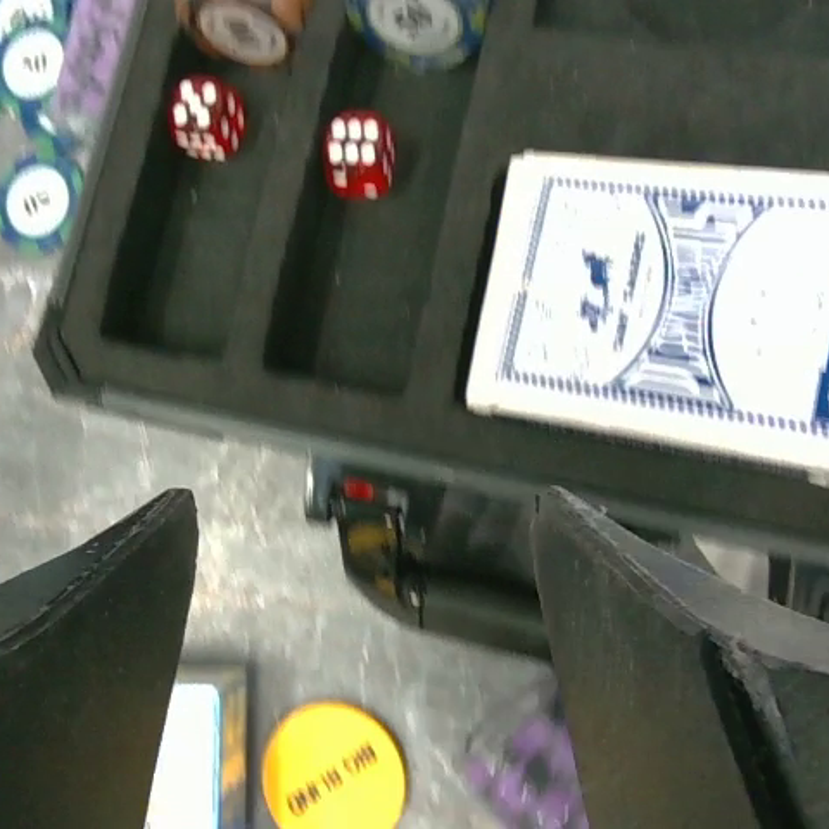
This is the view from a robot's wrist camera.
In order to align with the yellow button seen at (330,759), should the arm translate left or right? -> left
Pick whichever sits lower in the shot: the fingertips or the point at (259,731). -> The point at (259,731)
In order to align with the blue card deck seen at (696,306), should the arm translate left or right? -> right
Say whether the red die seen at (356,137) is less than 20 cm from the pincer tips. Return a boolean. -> True
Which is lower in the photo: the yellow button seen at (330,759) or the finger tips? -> The yellow button seen at (330,759)
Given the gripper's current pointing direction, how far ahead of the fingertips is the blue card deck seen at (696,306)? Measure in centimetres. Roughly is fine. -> 5
